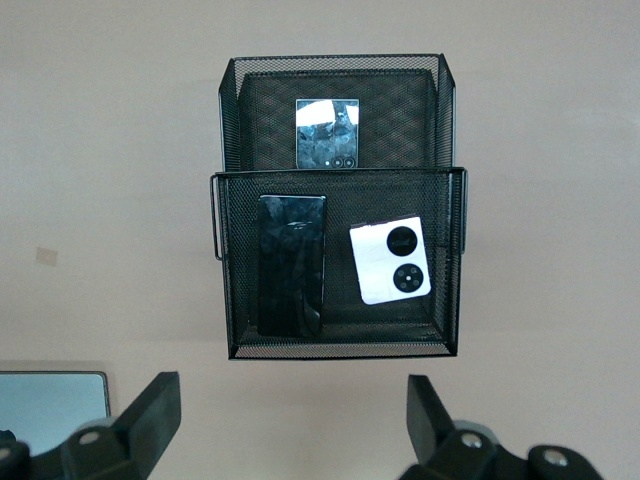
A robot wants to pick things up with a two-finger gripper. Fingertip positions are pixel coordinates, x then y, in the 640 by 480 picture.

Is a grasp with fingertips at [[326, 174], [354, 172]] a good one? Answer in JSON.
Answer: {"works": false, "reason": "too_narrow"}

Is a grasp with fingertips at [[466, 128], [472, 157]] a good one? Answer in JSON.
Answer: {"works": false, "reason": "misses"}

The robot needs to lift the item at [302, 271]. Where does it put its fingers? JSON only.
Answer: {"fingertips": [[337, 159], [343, 187]]}

